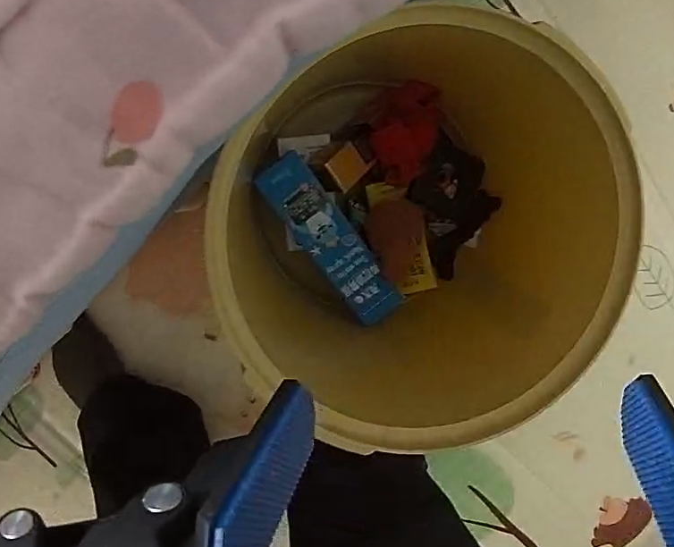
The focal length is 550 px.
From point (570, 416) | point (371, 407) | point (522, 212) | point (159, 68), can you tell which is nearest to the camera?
point (159, 68)

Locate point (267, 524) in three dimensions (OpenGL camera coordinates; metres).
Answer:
(-0.015, -0.045, -0.093)

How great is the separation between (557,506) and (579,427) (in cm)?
13.6

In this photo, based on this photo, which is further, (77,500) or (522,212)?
(77,500)

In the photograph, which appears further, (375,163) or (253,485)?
(375,163)

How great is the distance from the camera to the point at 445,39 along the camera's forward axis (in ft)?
1.130

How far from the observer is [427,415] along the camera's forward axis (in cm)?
37.3

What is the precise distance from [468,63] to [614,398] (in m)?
0.531

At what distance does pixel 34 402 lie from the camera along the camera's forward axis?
578mm

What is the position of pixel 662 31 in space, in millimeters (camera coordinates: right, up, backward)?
(407, 317, -569)

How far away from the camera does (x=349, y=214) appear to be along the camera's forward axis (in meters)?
0.532

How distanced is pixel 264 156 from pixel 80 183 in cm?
43.1

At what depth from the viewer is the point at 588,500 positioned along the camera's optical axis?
721 millimetres

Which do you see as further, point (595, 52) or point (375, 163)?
point (595, 52)

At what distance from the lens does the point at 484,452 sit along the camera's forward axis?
0.670 m

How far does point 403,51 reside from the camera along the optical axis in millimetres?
400

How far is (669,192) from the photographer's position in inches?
24.44

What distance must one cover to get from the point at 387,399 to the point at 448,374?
62 millimetres

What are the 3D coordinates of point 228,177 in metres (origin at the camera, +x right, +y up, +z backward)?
(-0.059, 0.050, -0.289)

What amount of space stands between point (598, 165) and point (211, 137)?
1.075 feet

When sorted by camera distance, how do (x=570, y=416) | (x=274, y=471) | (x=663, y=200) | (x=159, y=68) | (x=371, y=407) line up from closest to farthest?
(x=159, y=68), (x=274, y=471), (x=371, y=407), (x=663, y=200), (x=570, y=416)

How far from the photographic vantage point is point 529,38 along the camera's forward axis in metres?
0.300

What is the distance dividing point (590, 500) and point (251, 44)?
83.9 centimetres
